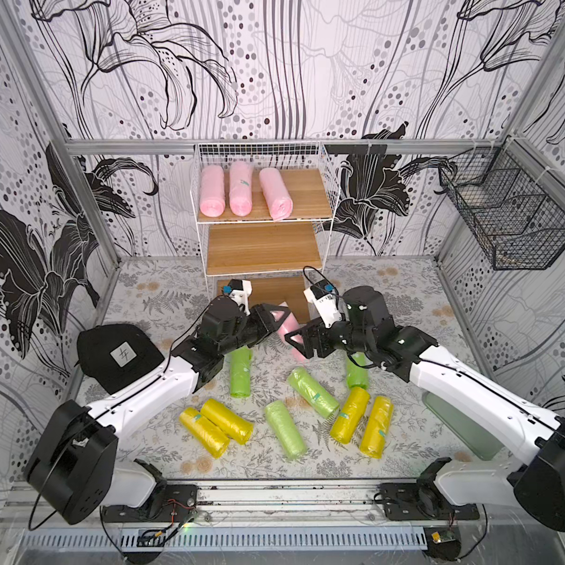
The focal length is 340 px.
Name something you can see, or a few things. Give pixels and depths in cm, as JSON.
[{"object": "white slotted cable duct", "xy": [221, 538], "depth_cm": 71.6}]
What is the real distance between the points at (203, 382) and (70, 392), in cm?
57.2
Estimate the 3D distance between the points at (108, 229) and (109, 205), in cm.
10.7
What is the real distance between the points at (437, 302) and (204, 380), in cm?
84.6
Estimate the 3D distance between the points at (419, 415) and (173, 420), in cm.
62.3
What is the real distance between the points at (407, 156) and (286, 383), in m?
0.730
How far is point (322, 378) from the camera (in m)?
0.944
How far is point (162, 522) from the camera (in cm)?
72.9
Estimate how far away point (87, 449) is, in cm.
41.6
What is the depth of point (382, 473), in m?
0.793
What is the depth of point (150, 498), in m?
0.650
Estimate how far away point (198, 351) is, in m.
0.628
